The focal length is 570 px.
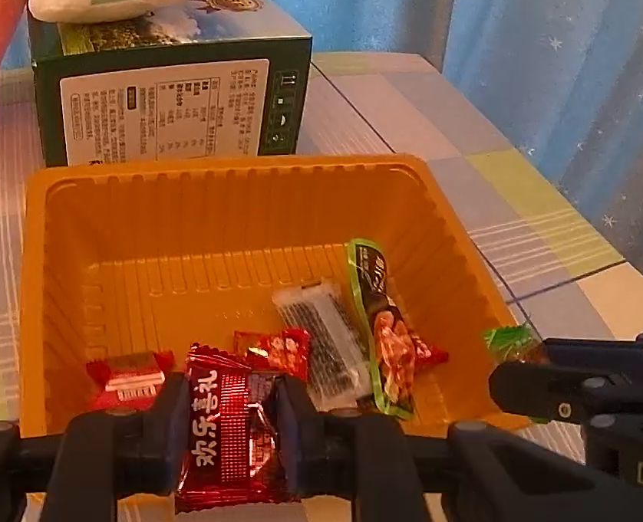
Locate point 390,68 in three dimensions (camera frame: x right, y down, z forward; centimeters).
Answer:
(9.0, -23.4, 67.6)

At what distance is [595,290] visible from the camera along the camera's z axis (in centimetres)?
46.4

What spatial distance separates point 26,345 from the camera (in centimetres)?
24.6

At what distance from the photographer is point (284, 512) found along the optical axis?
0.29 m

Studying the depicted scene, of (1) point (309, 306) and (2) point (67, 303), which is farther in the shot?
(1) point (309, 306)

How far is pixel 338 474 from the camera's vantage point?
3.87 inches

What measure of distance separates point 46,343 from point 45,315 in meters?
0.02

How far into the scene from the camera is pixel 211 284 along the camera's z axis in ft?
1.24

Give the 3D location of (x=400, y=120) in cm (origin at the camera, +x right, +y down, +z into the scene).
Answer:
(8.5, -14.6, 58.8)

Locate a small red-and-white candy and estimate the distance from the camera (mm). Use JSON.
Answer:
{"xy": [130, 382], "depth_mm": 272}

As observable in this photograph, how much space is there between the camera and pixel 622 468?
127mm

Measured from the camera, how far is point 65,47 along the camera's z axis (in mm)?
329

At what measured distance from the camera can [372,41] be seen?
75.8cm

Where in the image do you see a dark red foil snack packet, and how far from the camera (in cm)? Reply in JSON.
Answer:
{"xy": [227, 438], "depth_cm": 14.2}

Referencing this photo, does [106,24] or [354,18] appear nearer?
[106,24]

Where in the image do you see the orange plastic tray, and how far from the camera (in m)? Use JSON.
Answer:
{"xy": [130, 224], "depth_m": 0.359}

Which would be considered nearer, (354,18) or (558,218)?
(558,218)

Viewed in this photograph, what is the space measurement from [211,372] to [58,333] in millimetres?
161

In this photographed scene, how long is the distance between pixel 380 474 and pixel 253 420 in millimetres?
69

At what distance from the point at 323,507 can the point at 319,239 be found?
7.71 inches

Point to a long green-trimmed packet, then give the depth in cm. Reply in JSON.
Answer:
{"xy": [387, 331], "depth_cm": 34.2}

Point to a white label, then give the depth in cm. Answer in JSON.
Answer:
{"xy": [172, 113], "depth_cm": 39.2}
